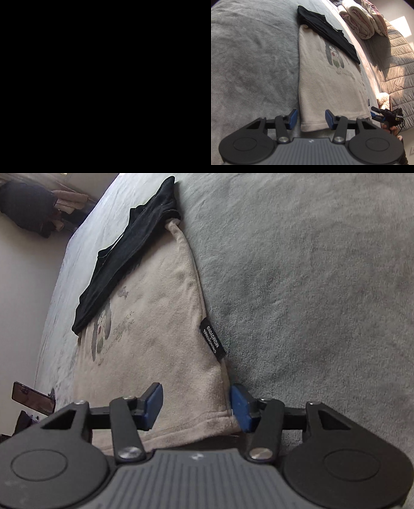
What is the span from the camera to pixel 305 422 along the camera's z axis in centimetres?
8.0

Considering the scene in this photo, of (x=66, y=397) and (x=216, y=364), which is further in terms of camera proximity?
(x=66, y=397)

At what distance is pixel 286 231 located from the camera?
0.160 m

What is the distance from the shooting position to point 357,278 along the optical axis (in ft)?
0.373

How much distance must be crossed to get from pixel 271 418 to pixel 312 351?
6.8 cm

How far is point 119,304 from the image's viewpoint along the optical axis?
34.1 cm

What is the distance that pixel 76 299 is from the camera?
65.5 centimetres

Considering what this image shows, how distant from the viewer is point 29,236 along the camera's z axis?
1.793 meters

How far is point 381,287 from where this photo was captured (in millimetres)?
101

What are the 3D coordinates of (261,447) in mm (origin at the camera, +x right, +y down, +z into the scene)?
(16, 32, 60)

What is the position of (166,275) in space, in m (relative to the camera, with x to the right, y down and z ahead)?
(-0.050, -0.080, 0.261)

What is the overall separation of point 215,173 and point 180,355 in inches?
10.56

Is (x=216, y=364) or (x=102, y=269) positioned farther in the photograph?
(x=102, y=269)

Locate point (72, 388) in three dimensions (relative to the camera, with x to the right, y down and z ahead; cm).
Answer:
(-32.0, 11.6, 45.9)

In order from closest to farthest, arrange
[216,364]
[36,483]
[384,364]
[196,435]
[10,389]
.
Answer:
[36,483] → [384,364] → [196,435] → [216,364] → [10,389]

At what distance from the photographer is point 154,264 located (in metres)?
0.296

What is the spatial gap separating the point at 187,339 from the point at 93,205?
2809 millimetres

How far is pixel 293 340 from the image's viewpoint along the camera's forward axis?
0.138 metres

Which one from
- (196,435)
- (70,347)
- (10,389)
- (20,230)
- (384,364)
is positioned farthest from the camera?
(20,230)

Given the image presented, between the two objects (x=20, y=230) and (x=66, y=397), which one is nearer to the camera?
(x=66, y=397)

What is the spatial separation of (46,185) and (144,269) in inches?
108.06

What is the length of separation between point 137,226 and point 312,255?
35.2 centimetres

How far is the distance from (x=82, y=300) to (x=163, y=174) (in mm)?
387
